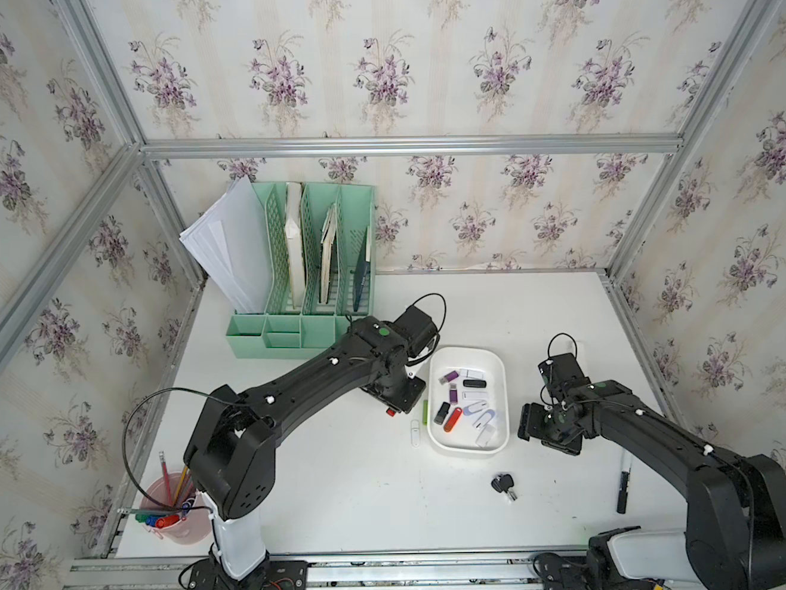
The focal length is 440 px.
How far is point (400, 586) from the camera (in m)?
0.759
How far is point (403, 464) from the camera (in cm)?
89.9
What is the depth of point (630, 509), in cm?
82.8
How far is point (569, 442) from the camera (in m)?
0.798
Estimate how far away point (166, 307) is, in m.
1.111
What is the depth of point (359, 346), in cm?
59.5
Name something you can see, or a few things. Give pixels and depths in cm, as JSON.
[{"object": "dark grey usb drive", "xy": [443, 408], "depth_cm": 95.5}, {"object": "red usb stick", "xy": [449, 424], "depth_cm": 93.6}, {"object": "lilac white usb drive", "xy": [480, 423], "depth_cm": 93.1}, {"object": "lilac white swivel usb", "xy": [468, 409], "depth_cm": 95.6}, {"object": "white storage box", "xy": [468, 404], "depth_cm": 96.3}, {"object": "brown edge book", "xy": [327, 245], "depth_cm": 99.8}]
